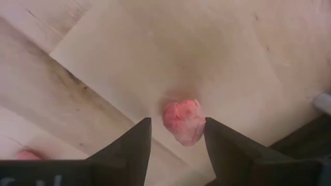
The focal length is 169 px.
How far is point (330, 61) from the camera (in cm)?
12.4
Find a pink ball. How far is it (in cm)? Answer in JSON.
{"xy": [184, 123], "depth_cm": 11.1}
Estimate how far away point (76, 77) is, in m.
0.11
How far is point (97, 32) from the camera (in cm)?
9.6
